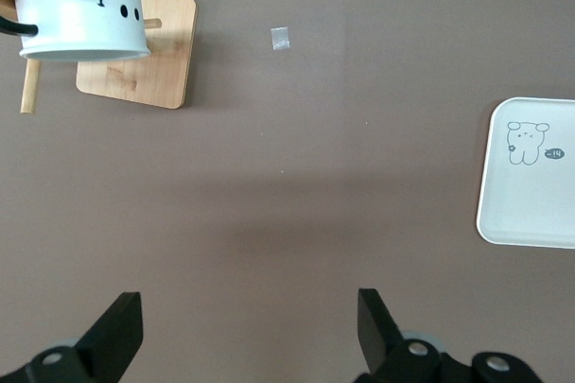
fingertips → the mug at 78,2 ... 23.1 cm
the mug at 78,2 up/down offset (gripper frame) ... up by 16.3 cm
